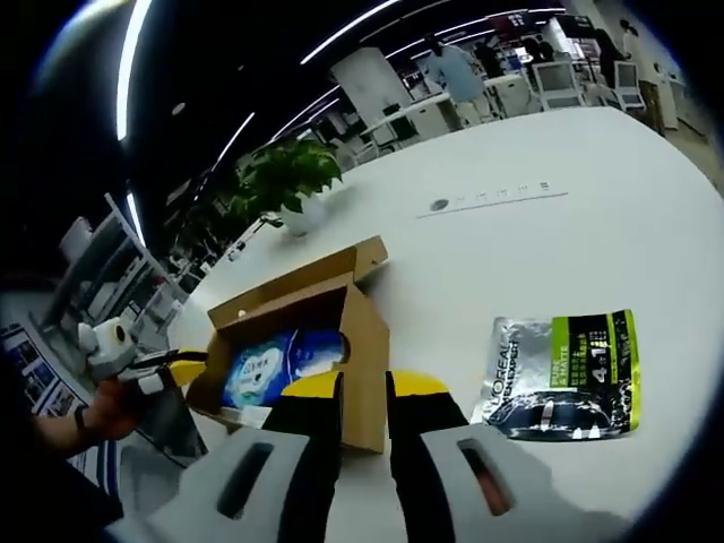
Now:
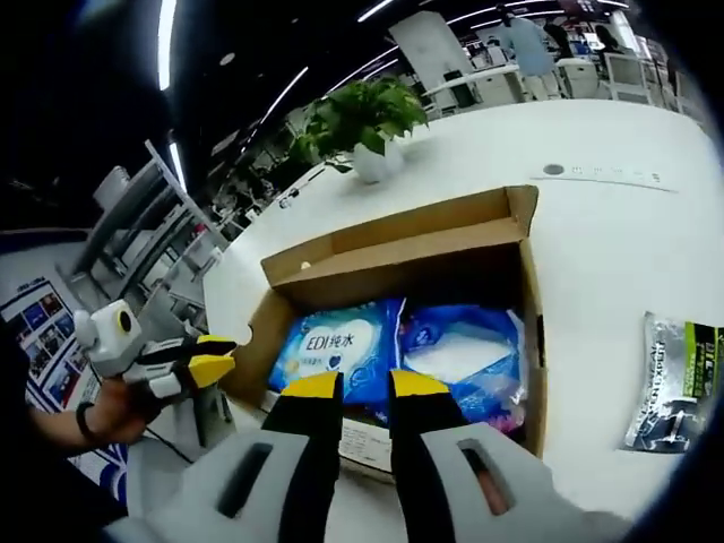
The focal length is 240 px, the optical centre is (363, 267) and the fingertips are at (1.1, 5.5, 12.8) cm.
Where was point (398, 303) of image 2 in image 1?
[292, 333]
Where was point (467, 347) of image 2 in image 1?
[331, 358]
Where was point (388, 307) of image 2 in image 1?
[288, 337]
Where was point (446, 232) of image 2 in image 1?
[327, 280]
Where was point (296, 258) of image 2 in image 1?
[234, 308]
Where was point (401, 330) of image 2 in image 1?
[295, 352]
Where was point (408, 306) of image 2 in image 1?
[301, 334]
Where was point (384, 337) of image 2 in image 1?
[284, 358]
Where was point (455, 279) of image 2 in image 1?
[323, 314]
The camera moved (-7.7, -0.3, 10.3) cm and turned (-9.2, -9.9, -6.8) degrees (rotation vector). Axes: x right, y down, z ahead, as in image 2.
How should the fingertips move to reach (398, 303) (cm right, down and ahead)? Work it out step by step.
Same point in image 1: (292, 333)
Lens distortion: too large to triangulate
Estimated depth: about 21.3 cm
Right of the camera = (x - centre x) * depth / focal length = (398 - 363) * 21.3 / 240 = 3.1 cm
Down from the camera = (y - centre y) * depth / focal length = (303 - 267) * 21.3 / 240 = 3.2 cm
From the fingertips = (right, down, depth) - fingertips = (3.1, 3.2, 21.3) - (1.1, 5.5, 12.8) = (2.0, -2.3, 8.5) cm
Would the fingertips close on that exact spot? no
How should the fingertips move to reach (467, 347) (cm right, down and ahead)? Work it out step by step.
Same point in image 1: (331, 358)
Lens distortion: too large to triangulate
Estimated depth: about 15.1 cm
Right of the camera: about 7.4 cm
Down from the camera: about 5.7 cm
From the fingertips = (right, down, depth) - fingertips = (7.4, 5.7, 15.1) - (1.1, 5.5, 12.8) = (6.3, 0.2, 2.3) cm
Would the fingertips close on that exact spot? no
